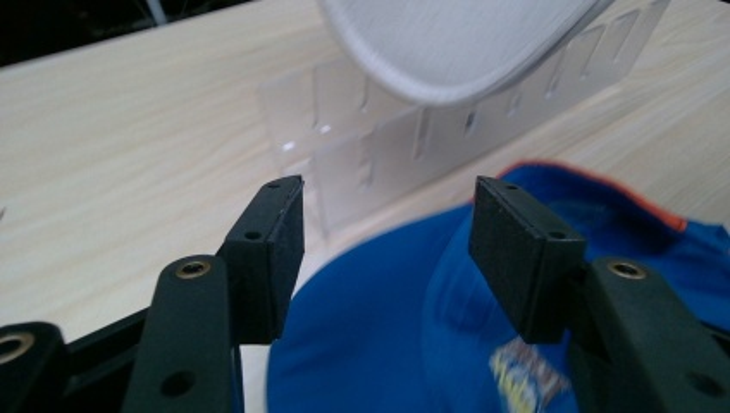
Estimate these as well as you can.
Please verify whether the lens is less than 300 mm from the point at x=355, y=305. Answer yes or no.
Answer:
Yes
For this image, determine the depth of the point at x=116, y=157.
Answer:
Approx. 274 mm
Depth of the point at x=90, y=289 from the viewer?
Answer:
Approx. 206 mm
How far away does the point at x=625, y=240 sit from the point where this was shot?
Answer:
Approx. 199 mm
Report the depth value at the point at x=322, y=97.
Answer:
Approx. 233 mm
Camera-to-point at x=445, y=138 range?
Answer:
Approx. 222 mm
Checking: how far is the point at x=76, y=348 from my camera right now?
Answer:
Approx. 62 mm
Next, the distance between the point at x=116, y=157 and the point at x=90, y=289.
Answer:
Approx. 111 mm
